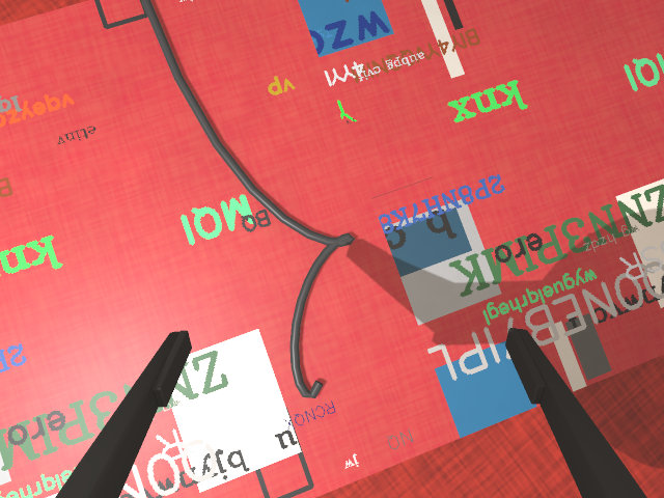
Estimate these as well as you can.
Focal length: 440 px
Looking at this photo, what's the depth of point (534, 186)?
About 252 millimeters.

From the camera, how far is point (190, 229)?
About 244 millimeters.

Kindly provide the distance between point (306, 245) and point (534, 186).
About 136 millimeters.

